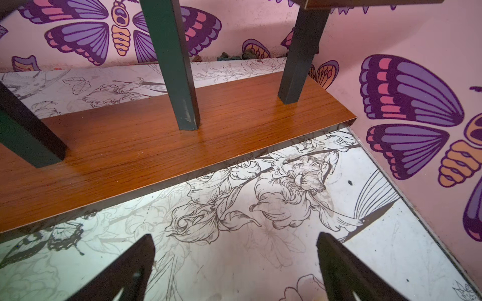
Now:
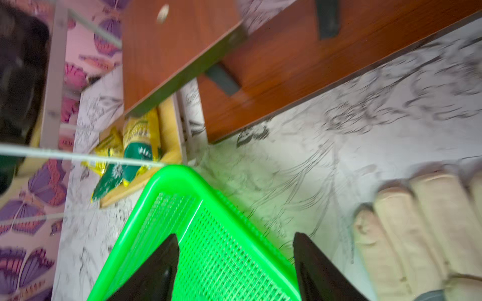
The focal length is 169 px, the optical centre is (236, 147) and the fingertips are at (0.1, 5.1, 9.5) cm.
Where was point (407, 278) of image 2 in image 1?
out of view
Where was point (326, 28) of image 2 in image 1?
[186, 120]
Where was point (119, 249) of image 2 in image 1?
out of view
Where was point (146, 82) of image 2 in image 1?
out of view
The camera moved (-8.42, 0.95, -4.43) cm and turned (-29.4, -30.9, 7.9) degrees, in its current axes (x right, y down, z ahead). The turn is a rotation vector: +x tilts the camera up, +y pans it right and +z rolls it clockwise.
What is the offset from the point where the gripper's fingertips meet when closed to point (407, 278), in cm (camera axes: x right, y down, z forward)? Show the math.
In image 1: out of view, so can't triangulate
Depth: about 16.6 cm
Right of the camera: about 16.8 cm
Down from the camera: about 12.0 cm
From the fingertips = (right, down, depth) - fingertips = (16.8, 12.0, 16.6) - (0.1, 5.1, 9.5) = (16.7, 6.9, 7.1) cm
Between the fingers? no
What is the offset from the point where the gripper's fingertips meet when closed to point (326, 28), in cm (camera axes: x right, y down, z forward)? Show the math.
In image 1: (186, 120)
Lens distortion: small
With the camera's turn undone = (186, 120) rotated by (29.4, 30.9, -7.9) degrees = (269, 15)
Parallax in x = 269 - 326 = -57 px
Pixels from centre = 269 - 236 = 33 px
Depth = (focal length * move right - pixels from centre * move ahead) / parallax = (169 * (-8.42) - 33 * (-4.43)) / (-57) = (-1422.98 - (-146.19)) / (-57) = -1276.79 / (-57) = 22.4 cm
Right of the camera: about 12.0 cm
Down from the camera: about -14.7 cm
From the fingertips = (right, down, depth) - fingertips = (12.0, -14.7, 22.4) - (0.1, 5.1, 9.5) = (11.9, -19.8, 12.9) cm
Between the fingers? no
